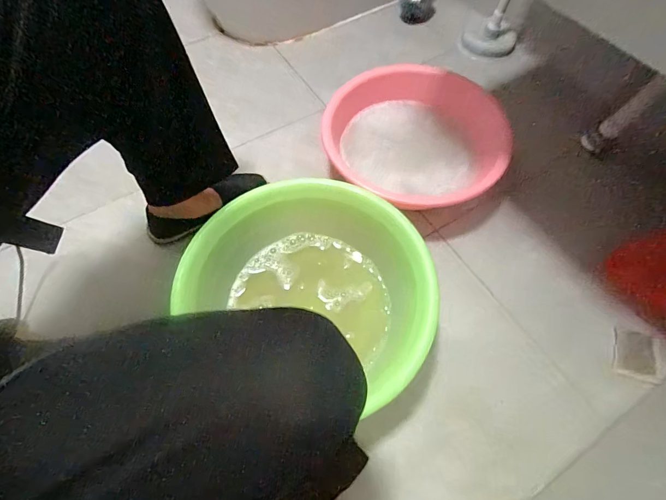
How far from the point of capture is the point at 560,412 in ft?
1.795

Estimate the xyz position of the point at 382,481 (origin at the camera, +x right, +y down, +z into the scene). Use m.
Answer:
(0.069, 0.324, 0.493)

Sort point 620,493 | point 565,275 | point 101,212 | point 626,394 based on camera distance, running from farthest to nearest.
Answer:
point 101,212 > point 565,275 > point 626,394 > point 620,493

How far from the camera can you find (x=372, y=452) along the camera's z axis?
1.652ft

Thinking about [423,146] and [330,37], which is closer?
[423,146]

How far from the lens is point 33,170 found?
0.404m

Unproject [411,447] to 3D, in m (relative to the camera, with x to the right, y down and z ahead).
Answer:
(0.116, 0.290, 0.519)

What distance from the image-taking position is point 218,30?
0.965 m

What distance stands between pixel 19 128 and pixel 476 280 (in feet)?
2.229

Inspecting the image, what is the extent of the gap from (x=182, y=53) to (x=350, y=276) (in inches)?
16.12

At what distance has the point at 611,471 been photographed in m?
0.489

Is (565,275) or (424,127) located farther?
(424,127)

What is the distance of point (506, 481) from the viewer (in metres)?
0.508

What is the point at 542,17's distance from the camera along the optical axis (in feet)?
2.914

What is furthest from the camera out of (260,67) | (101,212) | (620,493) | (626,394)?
(260,67)

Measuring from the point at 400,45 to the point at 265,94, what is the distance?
430 millimetres

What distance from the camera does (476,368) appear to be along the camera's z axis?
0.580 meters

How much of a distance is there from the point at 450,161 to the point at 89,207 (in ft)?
2.449

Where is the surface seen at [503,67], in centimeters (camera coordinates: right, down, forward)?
(47.2, -50.5, 97.8)

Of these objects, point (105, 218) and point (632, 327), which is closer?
point (632, 327)

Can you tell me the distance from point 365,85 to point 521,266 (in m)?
0.488

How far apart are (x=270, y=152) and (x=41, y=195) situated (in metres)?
0.467

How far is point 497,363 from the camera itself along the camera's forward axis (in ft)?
1.917
